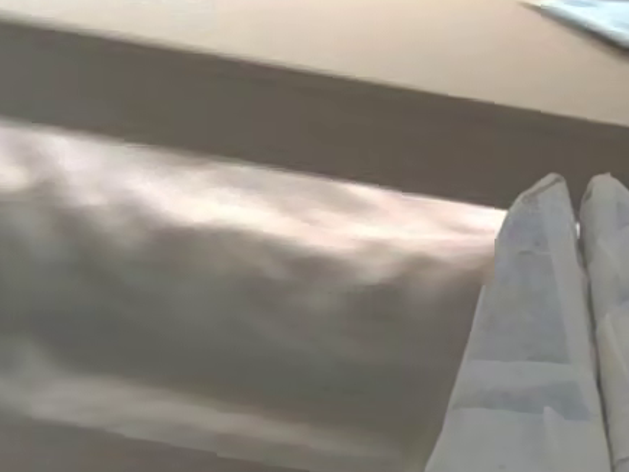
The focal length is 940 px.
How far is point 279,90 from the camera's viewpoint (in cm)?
66.0

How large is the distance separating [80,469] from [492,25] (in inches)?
29.14

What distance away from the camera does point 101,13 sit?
27.00 inches

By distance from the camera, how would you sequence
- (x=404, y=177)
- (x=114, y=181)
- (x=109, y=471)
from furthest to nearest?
(x=109, y=471) > (x=114, y=181) > (x=404, y=177)

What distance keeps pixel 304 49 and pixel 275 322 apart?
40.5 cm

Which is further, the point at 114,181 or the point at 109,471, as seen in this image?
the point at 109,471

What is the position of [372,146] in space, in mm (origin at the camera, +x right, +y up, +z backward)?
(42, 63, -675)

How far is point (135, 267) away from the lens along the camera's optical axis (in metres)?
1.025

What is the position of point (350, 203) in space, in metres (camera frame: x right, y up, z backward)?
(0.039, 0.034, -0.980)

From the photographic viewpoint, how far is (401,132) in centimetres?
65.7

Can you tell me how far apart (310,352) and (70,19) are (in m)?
0.446

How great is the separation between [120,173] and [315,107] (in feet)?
1.365

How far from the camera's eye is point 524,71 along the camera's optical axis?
0.647 m

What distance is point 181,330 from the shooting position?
3.404 feet

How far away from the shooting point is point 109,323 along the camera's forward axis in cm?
106.0

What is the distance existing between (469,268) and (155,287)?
33.5 centimetres

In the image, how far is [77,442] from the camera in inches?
43.12

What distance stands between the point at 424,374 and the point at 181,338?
0.263 m

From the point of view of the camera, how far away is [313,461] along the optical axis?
1.014 metres

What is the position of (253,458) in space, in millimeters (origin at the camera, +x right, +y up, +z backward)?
(-62, -236, -1027)

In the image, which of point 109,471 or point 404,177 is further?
point 109,471

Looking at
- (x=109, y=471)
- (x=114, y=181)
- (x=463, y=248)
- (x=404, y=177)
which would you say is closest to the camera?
(x=404, y=177)
